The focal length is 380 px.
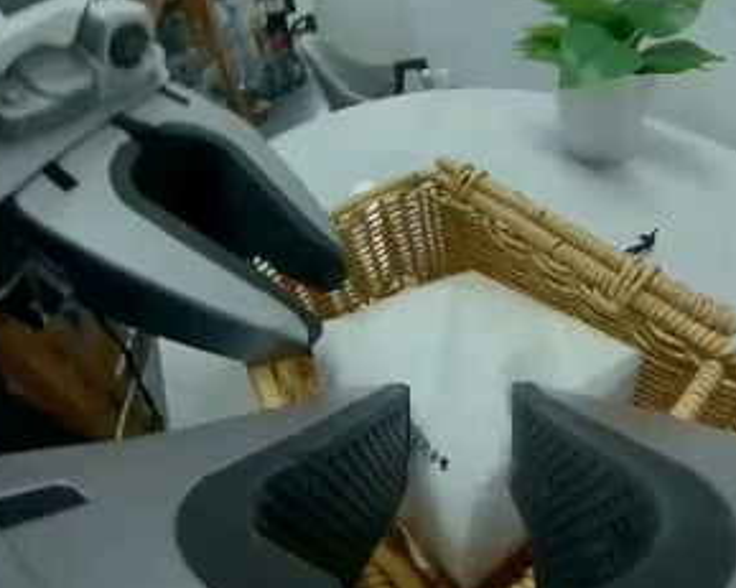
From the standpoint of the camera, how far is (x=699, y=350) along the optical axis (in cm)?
10.5

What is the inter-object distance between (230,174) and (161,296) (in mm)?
70

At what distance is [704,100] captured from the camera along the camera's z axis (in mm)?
318

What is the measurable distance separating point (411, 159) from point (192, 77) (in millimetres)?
1820

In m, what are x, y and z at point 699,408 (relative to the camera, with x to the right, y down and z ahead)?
(0.100, 0.043, 0.095)

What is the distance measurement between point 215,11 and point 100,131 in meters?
2.602

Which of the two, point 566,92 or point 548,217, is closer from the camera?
point 548,217

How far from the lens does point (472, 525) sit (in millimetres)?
113

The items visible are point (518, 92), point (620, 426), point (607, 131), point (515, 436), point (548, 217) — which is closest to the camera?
point (620, 426)

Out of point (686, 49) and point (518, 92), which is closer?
point (686, 49)

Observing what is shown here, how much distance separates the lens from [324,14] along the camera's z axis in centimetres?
238.0

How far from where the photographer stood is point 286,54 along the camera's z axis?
122.92 inches

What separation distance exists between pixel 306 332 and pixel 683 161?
40.6cm

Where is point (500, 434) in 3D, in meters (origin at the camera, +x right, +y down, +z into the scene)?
(0.037, 0.042, 0.109)

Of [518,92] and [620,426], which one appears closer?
[620,426]

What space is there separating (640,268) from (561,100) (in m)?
0.270

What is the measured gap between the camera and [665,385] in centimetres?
12.7

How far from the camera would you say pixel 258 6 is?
3263mm

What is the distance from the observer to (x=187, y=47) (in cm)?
197.0

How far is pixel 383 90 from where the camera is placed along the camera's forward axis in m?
1.203

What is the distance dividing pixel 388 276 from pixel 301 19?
4182mm

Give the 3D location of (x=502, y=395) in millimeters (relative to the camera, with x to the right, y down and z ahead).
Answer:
(39, 32, 112)

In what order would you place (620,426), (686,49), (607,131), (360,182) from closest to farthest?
(620,426), (686,49), (607,131), (360,182)
